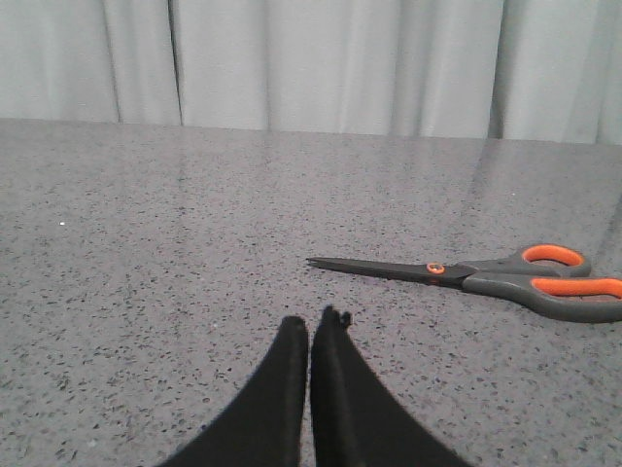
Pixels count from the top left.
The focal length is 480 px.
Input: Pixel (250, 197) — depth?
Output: 40.6 cm
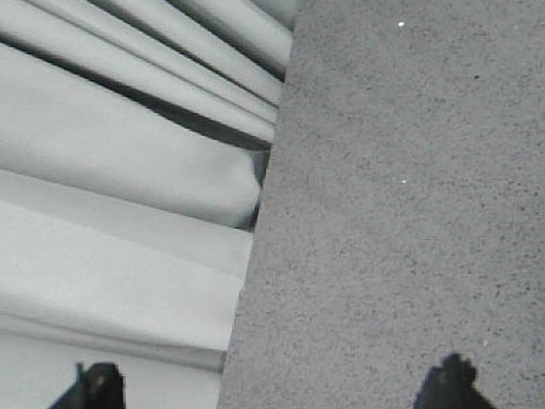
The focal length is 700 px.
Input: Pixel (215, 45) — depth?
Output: 72.2 cm
